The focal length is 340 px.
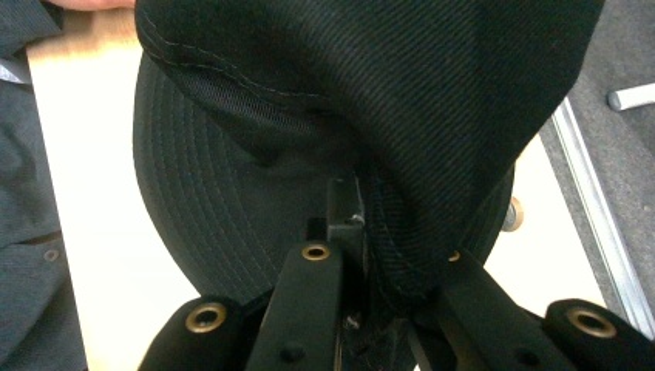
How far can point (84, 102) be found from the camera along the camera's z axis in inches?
15.75

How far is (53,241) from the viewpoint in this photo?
1.201 feet

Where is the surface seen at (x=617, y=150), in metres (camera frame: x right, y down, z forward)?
(0.992, -0.118, 1.139)

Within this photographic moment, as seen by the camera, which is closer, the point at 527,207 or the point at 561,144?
the point at 527,207

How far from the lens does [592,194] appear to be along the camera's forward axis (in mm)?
1077

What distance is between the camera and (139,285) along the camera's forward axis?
37.4 centimetres

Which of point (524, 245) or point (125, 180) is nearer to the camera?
point (125, 180)

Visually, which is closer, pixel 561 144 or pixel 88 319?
pixel 88 319

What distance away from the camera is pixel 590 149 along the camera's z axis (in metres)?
1.128

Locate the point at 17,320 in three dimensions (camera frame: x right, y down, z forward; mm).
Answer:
(-326, 143, 353)

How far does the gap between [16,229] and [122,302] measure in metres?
0.139

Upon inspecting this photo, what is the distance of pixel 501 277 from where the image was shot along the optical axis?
1.374 feet

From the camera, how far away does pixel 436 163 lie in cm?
6.1

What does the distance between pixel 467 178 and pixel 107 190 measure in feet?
1.403

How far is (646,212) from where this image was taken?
1119 mm

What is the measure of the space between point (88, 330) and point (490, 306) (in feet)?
1.440

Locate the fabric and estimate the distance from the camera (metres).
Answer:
(402,255), 0.069 metres

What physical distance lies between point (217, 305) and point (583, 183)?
1.325 meters
